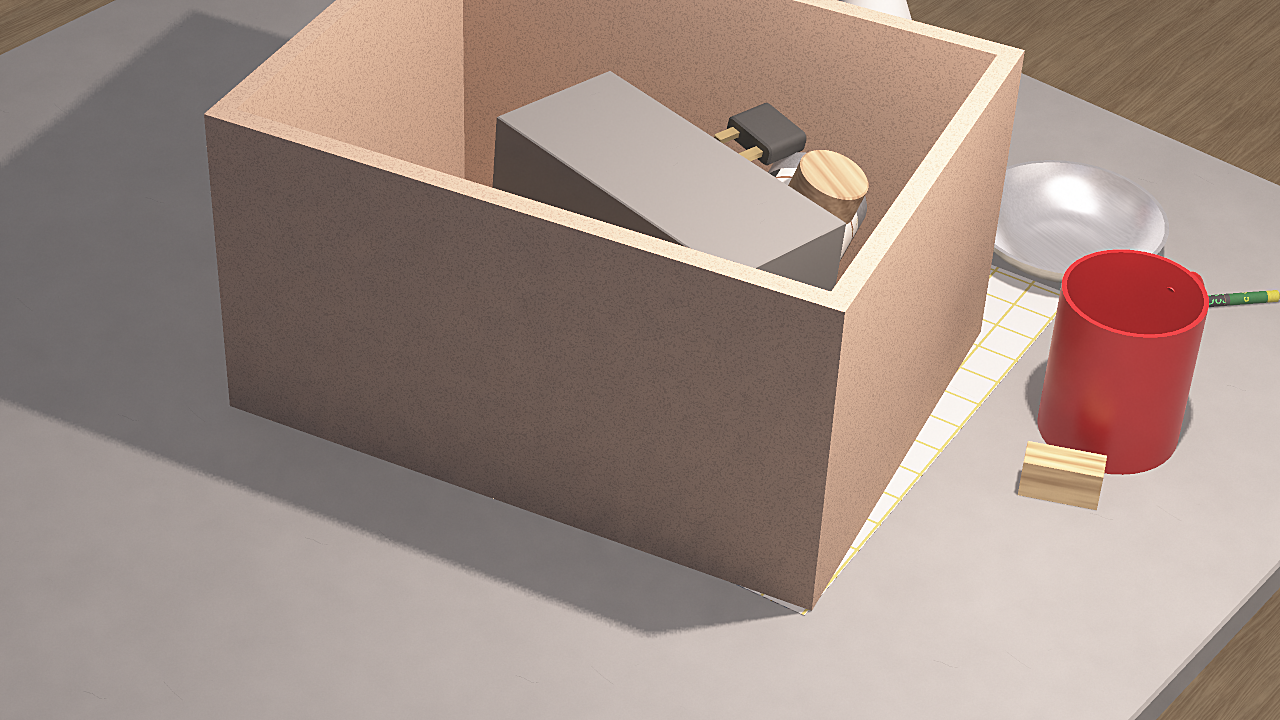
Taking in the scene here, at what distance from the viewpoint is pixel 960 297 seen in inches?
61.08

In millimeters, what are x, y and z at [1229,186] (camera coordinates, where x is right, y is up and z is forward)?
(432, 127, 1794)

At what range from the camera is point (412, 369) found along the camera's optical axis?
4.802 ft

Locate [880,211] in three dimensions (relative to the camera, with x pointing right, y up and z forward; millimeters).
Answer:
(158, 98, 1608)

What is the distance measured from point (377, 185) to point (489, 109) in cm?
32.8

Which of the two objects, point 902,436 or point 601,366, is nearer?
point 601,366

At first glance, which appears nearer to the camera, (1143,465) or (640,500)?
(640,500)

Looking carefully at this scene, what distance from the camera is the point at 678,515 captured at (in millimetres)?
1434

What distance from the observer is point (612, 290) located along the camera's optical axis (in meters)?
1.357

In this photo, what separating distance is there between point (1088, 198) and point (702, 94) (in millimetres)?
314

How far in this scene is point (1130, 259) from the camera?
1.539 metres

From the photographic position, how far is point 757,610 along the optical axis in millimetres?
1430

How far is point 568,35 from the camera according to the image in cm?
164.0

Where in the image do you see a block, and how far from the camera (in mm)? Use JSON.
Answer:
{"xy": [1062, 475], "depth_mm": 1499}

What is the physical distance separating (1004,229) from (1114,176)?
0.091 meters

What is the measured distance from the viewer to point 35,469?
150.4 centimetres

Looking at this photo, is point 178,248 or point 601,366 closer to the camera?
point 601,366

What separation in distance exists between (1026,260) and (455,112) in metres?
0.411

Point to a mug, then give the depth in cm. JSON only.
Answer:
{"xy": [1118, 370], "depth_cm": 148.7}
